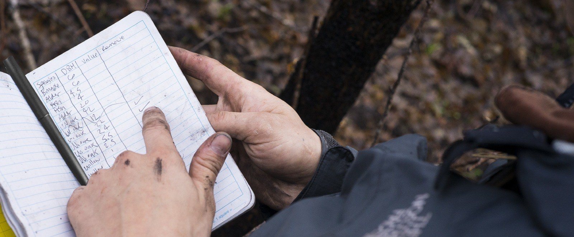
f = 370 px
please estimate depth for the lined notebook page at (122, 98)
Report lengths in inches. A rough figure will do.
It's roughly 10 in from the lens.
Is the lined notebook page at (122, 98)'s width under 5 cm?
no
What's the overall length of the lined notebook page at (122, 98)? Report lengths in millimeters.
170 mm or so.
